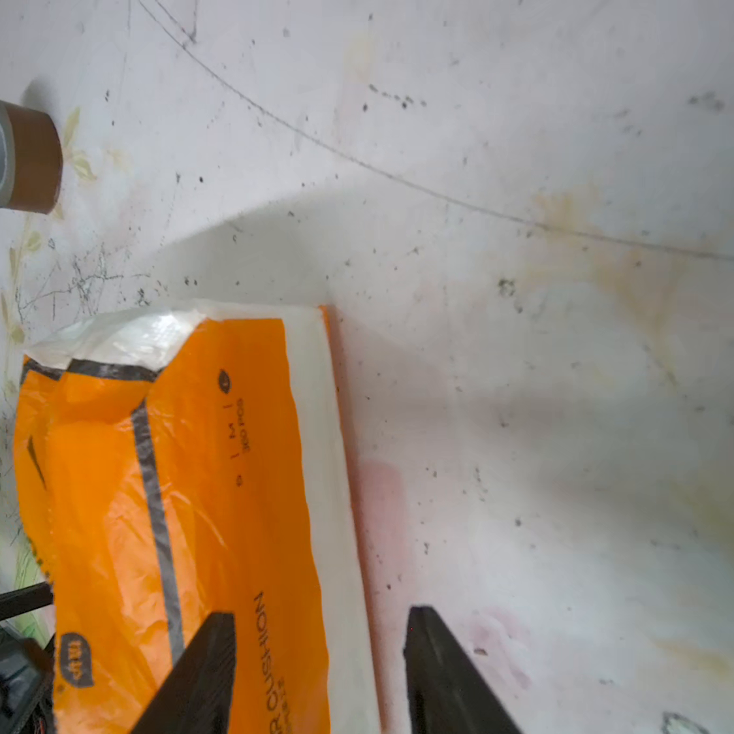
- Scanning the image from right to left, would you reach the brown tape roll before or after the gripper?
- after
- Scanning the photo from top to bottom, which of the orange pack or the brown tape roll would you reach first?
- the brown tape roll
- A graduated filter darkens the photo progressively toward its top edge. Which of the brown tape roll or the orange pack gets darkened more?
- the brown tape roll
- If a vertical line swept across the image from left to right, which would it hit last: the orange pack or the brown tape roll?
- the orange pack
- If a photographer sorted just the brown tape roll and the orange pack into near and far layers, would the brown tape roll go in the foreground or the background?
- the background
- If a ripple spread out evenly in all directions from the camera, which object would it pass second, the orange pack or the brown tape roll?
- the brown tape roll
